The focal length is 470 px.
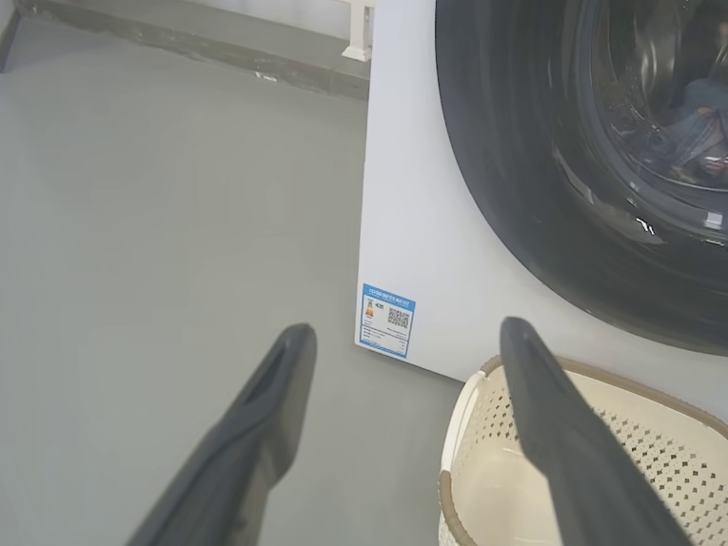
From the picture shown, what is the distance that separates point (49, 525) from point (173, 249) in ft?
1.314

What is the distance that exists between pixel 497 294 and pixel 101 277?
0.570 meters

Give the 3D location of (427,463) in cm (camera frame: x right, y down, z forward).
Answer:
(7.3, 21.4, 52.7)

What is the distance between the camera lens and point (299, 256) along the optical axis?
768mm

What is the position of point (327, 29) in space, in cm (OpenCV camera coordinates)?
(-8.9, -60.5, 114.6)

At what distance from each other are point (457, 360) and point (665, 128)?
0.339 meters

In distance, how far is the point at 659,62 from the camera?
0.315 metres

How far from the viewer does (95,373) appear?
60.1cm

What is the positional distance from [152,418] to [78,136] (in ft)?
2.323

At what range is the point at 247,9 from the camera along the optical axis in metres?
1.194

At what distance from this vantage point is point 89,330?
2.127ft

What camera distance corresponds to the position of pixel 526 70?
315 millimetres

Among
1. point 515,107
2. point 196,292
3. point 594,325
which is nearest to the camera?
point 515,107

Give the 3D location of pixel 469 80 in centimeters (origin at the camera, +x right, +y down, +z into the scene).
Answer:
(7.4, -13.4, 31.3)

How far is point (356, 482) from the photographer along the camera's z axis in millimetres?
508

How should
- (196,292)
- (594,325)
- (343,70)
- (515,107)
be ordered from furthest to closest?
1. (343,70)
2. (196,292)
3. (594,325)
4. (515,107)

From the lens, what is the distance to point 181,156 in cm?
96.2

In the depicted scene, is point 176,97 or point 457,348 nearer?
point 457,348

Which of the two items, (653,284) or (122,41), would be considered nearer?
(653,284)

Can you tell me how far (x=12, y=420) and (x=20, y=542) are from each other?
14.2cm

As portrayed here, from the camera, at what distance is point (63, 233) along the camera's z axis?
781 millimetres

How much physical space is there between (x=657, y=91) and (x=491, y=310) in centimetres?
25.8

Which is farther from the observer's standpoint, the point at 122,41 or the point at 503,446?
the point at 122,41
